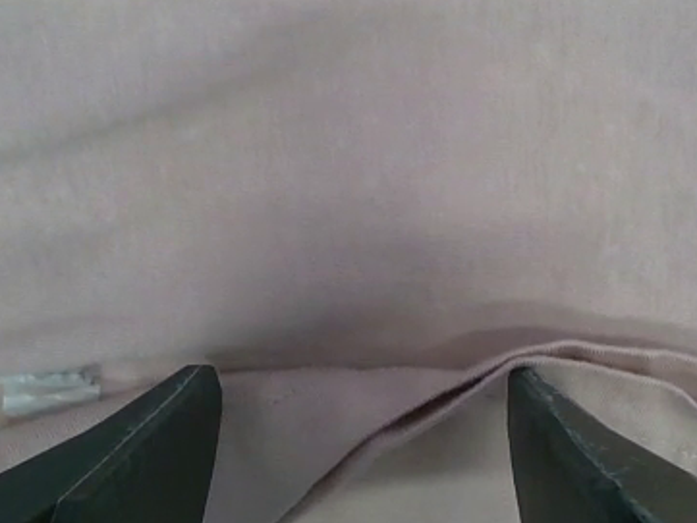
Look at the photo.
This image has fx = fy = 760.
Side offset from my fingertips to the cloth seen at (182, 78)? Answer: Close to 3.4 cm to the left.
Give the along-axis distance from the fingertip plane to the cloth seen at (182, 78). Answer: Approximately 4.3 cm.
